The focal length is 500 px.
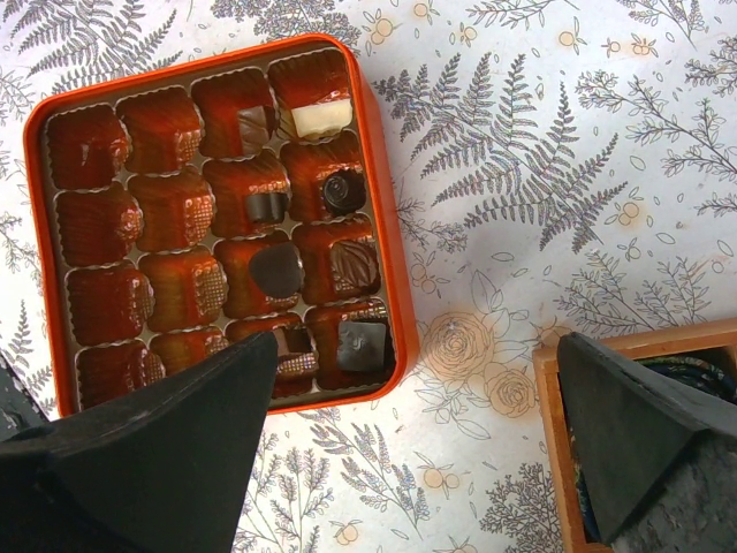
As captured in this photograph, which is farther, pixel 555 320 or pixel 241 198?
pixel 241 198

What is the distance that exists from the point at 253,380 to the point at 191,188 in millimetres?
207

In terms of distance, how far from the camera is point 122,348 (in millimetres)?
304

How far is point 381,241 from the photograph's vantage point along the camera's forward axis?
0.794 ft

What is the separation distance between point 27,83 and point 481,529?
0.41m

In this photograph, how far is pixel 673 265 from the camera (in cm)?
26.2

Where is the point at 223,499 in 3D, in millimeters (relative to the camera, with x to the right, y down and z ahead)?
(-32, 50, 114)

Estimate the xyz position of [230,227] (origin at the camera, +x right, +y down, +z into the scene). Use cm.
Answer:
(-7.6, -2.7, 28.8)

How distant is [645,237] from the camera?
26.6 centimetres

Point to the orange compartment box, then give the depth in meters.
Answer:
(42, 230), 0.282 meters

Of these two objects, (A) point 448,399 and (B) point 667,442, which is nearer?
(B) point 667,442

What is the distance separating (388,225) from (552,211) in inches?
3.88

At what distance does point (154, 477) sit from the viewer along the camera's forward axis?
8.6 cm

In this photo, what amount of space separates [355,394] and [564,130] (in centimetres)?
18.9

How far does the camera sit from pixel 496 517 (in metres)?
0.28

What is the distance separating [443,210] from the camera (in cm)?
29.2

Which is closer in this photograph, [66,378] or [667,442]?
[667,442]

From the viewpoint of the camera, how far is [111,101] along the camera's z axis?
28.5 centimetres
